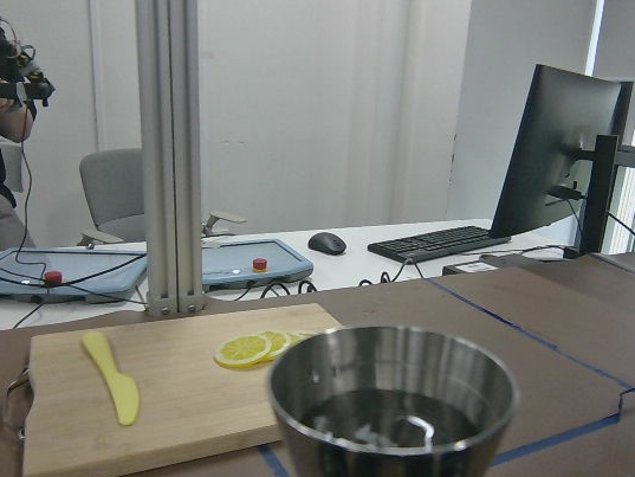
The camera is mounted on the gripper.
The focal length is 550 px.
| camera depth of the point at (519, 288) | 0.9 metres |
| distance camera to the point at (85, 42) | 2.3 metres |
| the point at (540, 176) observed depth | 1.1 metres |
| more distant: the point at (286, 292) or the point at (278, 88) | The point at (278, 88) |
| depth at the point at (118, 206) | 2.0 metres |
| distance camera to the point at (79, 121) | 2.3 metres |
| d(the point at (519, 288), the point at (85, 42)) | 2.1 metres |
